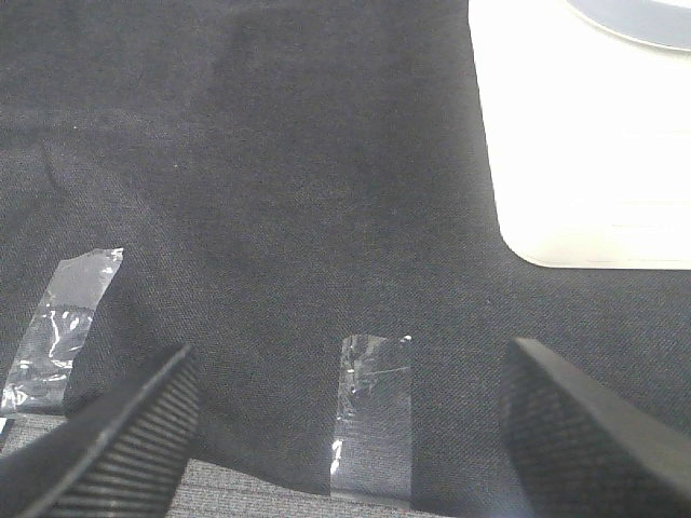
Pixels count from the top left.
closer one? point x=335, y=32 / point x=364, y=410
Tell me briefly.
Point x=364, y=410, I think.

Of the two, point x=477, y=41 and point x=499, y=124, which one is farther back? Answer in a sentence.
Point x=477, y=41 is further.

How far does point x=477, y=41 sit from point x=323, y=27? No need to be exact. Tell me briefly.
Close to 147 millimetres.

